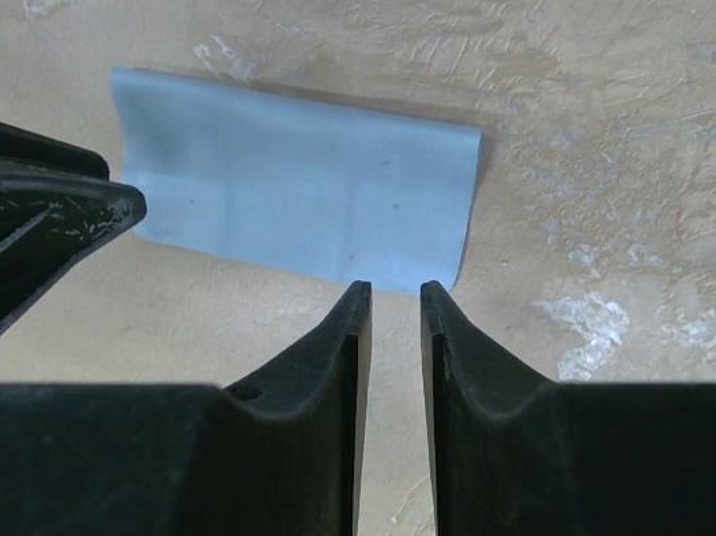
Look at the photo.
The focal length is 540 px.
Prompt: How far does the TCP still need to travel forward to reach the level of the light blue cloth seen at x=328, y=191? In inches, please. A rough figure will do.
Response: 2 in

Prompt: Would you say the light blue cloth is left or right of the gripper?
Response: left

